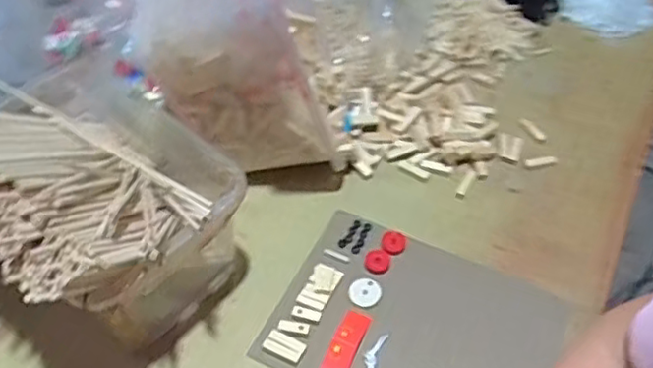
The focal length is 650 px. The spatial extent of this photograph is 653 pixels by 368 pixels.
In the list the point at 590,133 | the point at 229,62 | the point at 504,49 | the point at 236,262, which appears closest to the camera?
the point at 229,62

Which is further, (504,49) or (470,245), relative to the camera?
(504,49)

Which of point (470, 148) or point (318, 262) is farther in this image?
point (470, 148)

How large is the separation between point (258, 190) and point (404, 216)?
0.594ft

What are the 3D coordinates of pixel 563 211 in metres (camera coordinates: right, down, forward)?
(0.289, 0.033, 0.777)

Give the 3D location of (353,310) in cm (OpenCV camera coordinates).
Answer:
(2.9, 13.6, 69.5)

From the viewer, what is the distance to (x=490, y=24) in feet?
3.023

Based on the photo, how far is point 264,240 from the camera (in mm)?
755

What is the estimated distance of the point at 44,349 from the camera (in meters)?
0.673

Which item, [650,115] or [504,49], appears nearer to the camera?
[650,115]

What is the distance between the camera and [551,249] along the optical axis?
74.7 centimetres

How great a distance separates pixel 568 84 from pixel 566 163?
12.4 cm

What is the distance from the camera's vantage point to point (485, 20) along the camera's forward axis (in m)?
0.919

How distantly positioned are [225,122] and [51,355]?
11.78 inches

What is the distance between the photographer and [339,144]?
2.575ft

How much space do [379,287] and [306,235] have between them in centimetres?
10.9

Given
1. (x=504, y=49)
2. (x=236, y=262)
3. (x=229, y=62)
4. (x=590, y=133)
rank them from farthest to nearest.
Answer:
1. (x=504, y=49)
2. (x=590, y=133)
3. (x=236, y=262)
4. (x=229, y=62)

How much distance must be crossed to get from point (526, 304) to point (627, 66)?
39.5cm

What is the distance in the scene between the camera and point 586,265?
2.404 ft

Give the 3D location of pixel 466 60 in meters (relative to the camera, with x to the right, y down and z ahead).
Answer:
(0.197, -0.174, 0.909)

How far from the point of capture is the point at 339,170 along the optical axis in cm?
78.4

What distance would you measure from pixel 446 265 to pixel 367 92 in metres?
0.254

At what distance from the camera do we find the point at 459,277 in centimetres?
72.6
